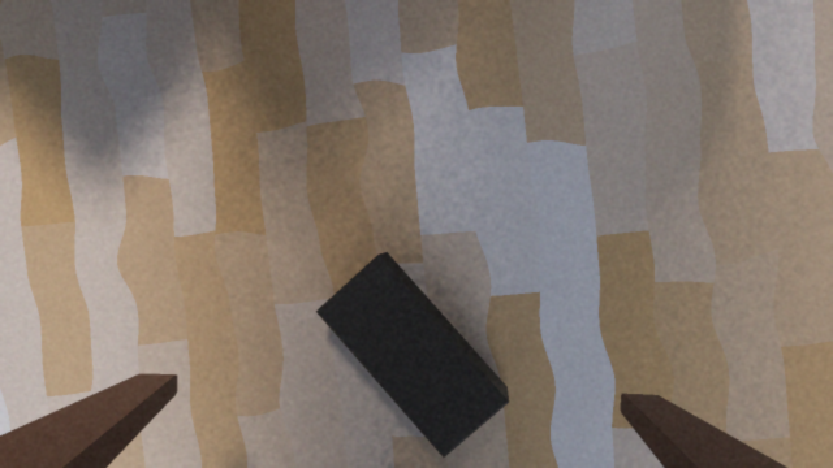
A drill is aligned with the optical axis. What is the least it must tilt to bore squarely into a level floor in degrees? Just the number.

7

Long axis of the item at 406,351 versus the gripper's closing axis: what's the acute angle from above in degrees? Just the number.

45

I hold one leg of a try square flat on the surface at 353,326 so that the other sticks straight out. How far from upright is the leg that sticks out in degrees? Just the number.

0

